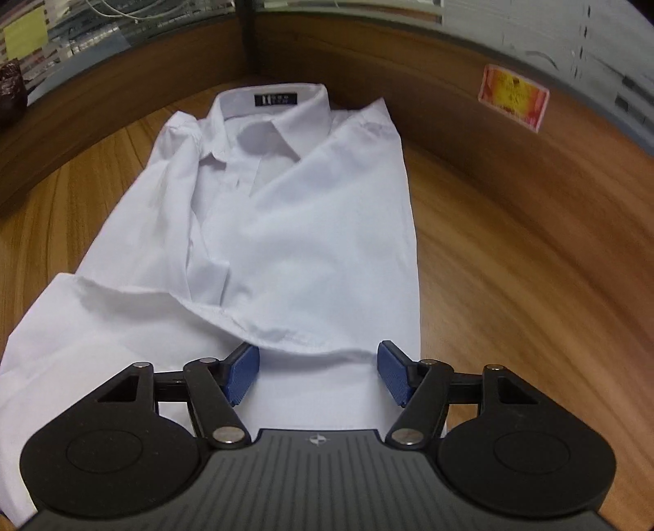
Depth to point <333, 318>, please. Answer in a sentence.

The estimated depth of point <333, 318> from the camera is 17.1 cm.

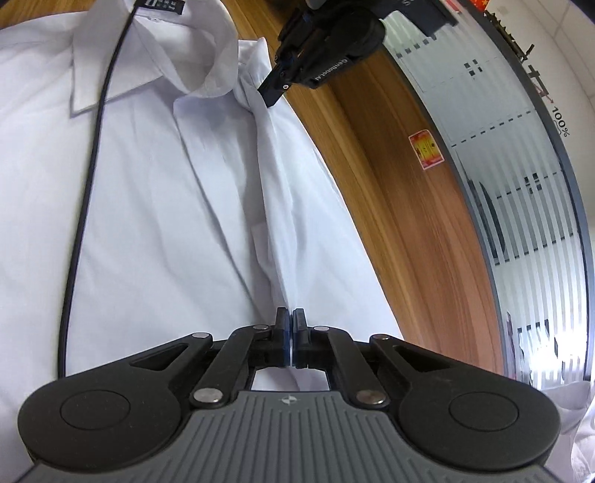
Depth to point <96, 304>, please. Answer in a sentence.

The estimated depth of point <96, 304> from the camera is 12.4 cm.

